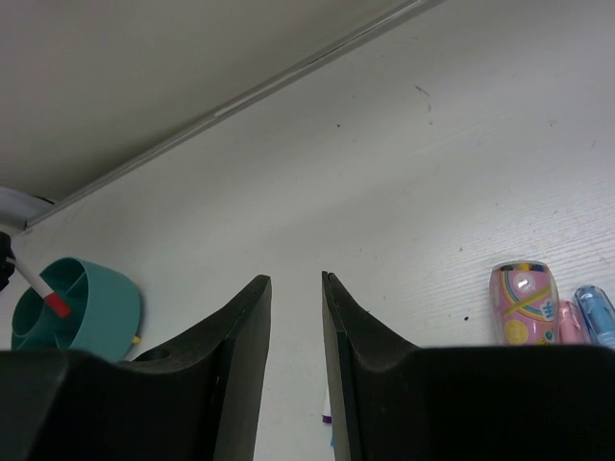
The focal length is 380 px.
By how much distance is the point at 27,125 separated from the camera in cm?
62.0

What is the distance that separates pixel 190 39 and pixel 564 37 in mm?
448

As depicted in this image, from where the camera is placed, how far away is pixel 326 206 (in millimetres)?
450

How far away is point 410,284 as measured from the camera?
373 millimetres

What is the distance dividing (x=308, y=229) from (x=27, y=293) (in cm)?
38.7

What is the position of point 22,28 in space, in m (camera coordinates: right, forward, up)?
(-0.352, 0.462, 0.252)

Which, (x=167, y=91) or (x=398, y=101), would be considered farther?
(x=167, y=91)

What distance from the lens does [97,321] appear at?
45.2 cm

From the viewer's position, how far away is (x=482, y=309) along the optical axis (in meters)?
0.336

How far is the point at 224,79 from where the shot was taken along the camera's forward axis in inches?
23.24

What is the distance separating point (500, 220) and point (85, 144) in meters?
0.693

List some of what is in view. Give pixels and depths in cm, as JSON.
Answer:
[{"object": "desk", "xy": [432, 173], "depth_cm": 40.4}]

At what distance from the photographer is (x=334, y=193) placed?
452 millimetres

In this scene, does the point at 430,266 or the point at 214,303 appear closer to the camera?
the point at 430,266

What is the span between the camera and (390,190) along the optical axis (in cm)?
42.0

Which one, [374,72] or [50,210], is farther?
[50,210]

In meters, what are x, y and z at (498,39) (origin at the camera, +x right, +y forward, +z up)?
(0.214, 0.425, 0.219)

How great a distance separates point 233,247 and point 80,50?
334mm
